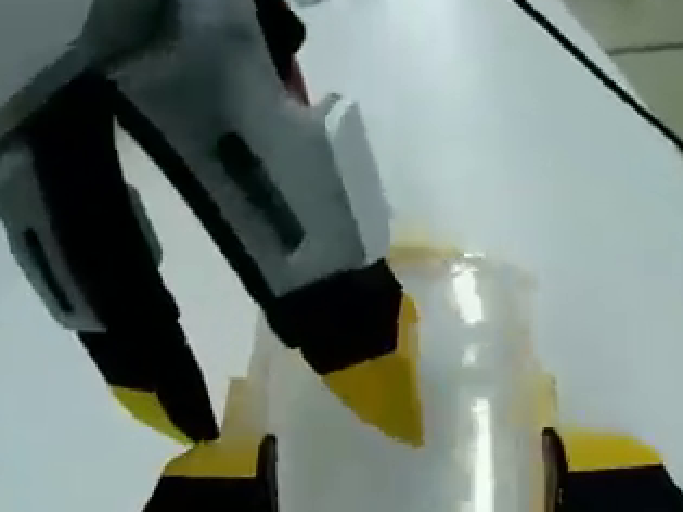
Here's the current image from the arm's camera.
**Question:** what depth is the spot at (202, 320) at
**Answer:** 29.5 centimetres

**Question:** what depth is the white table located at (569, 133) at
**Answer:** 29.8 centimetres

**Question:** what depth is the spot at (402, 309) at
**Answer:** 10.3 centimetres

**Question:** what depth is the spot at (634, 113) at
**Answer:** 29.0 centimetres

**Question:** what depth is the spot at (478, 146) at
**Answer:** 31.7 centimetres

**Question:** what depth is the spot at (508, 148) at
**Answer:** 30.6 centimetres

